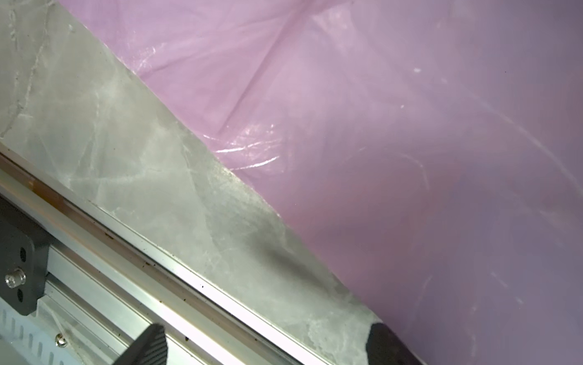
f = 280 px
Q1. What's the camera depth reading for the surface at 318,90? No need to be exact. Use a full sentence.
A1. From the viewpoint of this photo, the surface at 318,90 is 0.11 m away.

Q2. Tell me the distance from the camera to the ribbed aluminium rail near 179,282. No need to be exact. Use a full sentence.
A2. The image puts the ribbed aluminium rail near 179,282 at a depth of 0.15 m.

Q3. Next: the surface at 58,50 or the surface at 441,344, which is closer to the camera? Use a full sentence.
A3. Looking at the surface at 58,50 and the surface at 441,344, the camera sits closer to the surface at 441,344.

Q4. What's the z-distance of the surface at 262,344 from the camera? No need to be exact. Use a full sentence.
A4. The range from the camera to the surface at 262,344 is 0.15 m.

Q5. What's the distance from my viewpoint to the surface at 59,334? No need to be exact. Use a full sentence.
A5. Seen from the camera, the surface at 59,334 lies at a depth of 0.19 m.

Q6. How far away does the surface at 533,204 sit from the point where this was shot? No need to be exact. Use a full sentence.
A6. In this image, the depth of the surface at 533,204 is roughly 0.10 m.

